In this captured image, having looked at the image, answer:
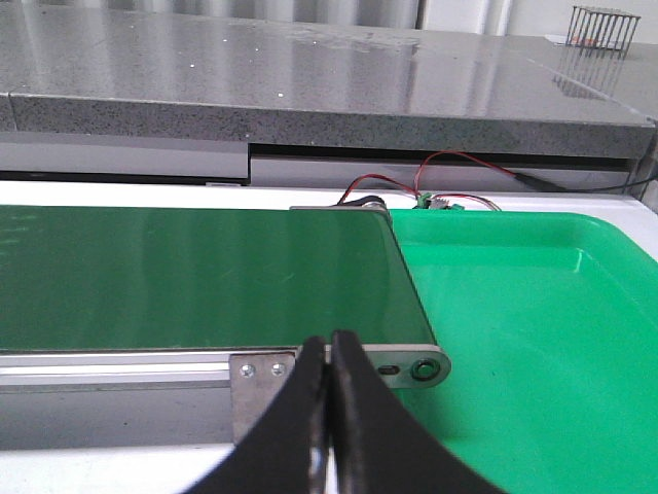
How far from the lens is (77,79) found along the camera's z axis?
1.804 ft

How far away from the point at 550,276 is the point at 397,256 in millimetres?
189

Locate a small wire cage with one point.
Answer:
(601, 25)

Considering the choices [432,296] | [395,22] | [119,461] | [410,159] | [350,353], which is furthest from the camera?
[395,22]

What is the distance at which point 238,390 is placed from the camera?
0.872ft

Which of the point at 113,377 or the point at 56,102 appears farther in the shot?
the point at 56,102

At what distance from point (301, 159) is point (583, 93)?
0.398 m

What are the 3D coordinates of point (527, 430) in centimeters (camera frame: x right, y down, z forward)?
(12.0, 11.6, 30.4)

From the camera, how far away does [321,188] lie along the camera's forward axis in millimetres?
583

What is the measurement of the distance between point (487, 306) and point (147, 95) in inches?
15.34

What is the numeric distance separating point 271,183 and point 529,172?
30.4 cm

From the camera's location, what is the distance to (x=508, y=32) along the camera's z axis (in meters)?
1.128

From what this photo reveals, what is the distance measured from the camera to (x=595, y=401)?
0.327 meters

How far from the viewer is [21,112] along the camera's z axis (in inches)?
19.69

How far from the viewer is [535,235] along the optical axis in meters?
0.488

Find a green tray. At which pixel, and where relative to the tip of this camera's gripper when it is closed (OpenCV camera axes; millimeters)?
(535, 329), offset (155, 40, 268)

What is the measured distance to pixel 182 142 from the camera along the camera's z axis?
0.553 m

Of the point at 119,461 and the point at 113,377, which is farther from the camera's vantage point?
the point at 119,461

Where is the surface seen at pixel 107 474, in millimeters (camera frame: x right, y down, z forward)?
(-115, 126, 269)
